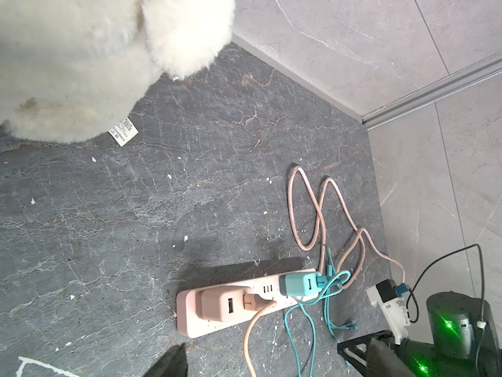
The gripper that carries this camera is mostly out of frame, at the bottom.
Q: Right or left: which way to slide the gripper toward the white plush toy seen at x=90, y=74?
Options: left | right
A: left
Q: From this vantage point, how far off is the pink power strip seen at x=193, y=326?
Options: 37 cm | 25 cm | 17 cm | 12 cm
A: 25 cm
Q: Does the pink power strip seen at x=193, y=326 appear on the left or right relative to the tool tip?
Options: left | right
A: left
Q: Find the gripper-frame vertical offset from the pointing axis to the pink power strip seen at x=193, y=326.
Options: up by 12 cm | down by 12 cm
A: down by 12 cm
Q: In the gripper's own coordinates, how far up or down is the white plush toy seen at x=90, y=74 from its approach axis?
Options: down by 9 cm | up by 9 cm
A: up by 9 cm
